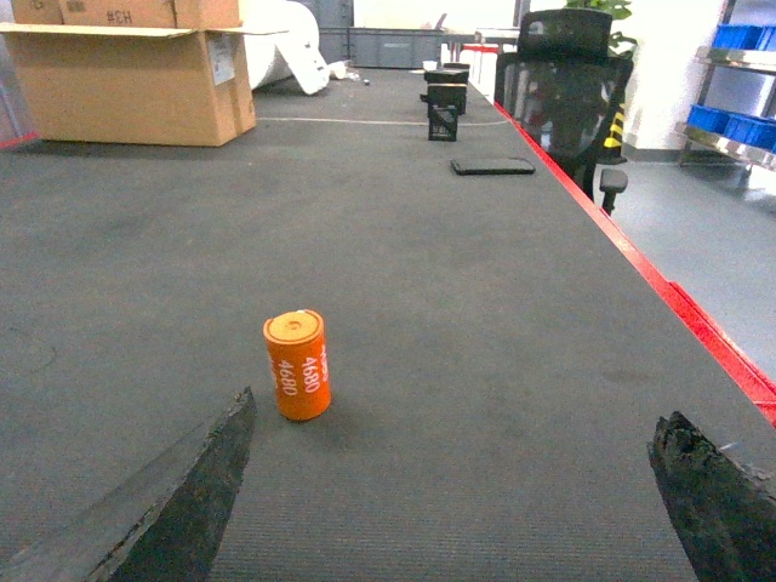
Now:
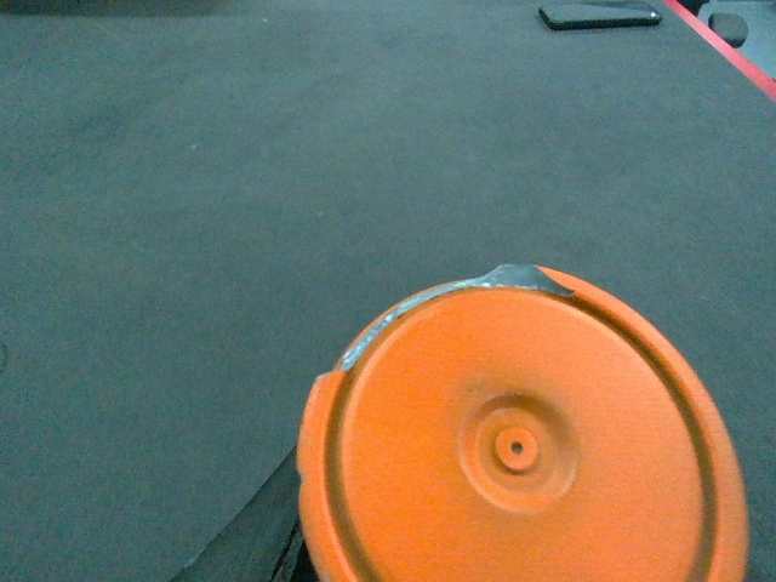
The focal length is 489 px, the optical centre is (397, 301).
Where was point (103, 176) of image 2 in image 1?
[124, 257]
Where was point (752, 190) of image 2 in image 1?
[562, 271]
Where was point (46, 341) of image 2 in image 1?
[83, 345]
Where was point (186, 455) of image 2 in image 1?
[171, 398]
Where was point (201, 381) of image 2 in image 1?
[184, 364]
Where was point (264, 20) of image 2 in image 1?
[249, 163]
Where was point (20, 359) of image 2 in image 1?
[65, 354]
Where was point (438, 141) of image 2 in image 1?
[361, 240]
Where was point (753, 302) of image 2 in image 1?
[540, 328]
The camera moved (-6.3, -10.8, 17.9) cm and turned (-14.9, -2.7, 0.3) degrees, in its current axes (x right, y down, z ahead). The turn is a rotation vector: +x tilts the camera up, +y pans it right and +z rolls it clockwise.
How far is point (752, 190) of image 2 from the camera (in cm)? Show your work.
Match in image 1: (562, 271)
Lens distortion: small
Corrected for the turn = (562, 271) rotated by (14.9, 2.7, -0.3) degrees = (597, 135)
Parallax in x = 597 − 752 = -155 px
Pixels from centre = 597 − 397 = 200 px
Depth = (focal length × move right − pixels from centre × move ahead) / parallax = (489 × (-6.3) − 200 × 17.9) / (-155) = (-3080.7 − 3580) / (-155) = -6660.7 / (-155) = 43.0 cm
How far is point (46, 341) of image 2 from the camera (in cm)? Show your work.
Match in image 1: (83, 345)
Lens distortion: small
Corrected for the turn = (83, 345) rotated by (14.9, 2.7, -0.3) degrees = (112, 219)
Parallax in y = 219 − 341 = -122 px
Pixels from centre = 219 − 301 = -82 px
Depth = (focal length × move down − pixels from centre × move ahead) / parallax = (489 × (-10.8) − (-82) × 17.9) / (-122) = (-5281.2 − (-1467.8)) / (-122) = -3813.4 / (-122) = 31.3 cm
